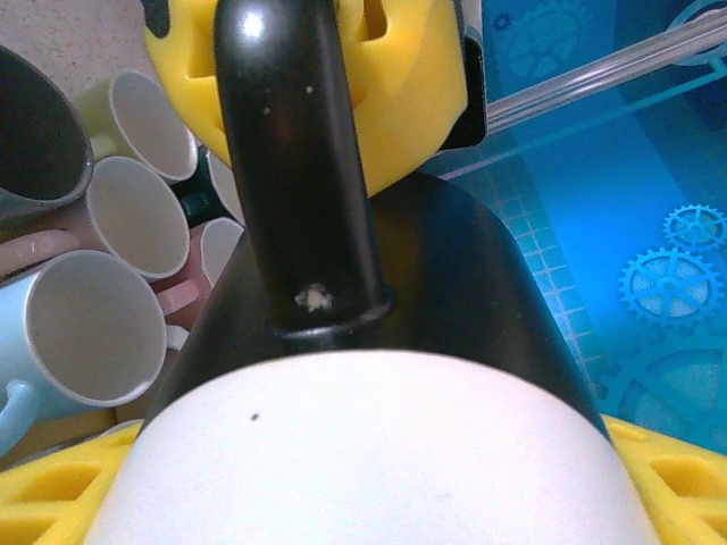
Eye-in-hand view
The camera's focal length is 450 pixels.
[request] Could you estimate how far the handle at (295, 159) is from the camera? Round it. Tell me briefly.
[reply] 2 in from the camera.
[request] Would you say the black mug at (477, 284) sits under 1.3 in away from the camera?
[reply] no
[request] How far away does the surface at (226, 234) sit from the point where this was shot? Round it. Tell me briefly.
[reply] Roughly 14 in from the viewpoint.
[request] Which lies at the greater depth: the surface at (135, 245) or the surface at (658, 309)? Answer in a sentence.
[reply] My answer is the surface at (658, 309).
[request] What is the distance between the camera and the surface at (58, 299)? Round it. Answer in a sentence.
[reply] I'd say 10 in.
[request] Is distance camera to the surface at (568, 172) smaller than 50 in?
[reply] yes
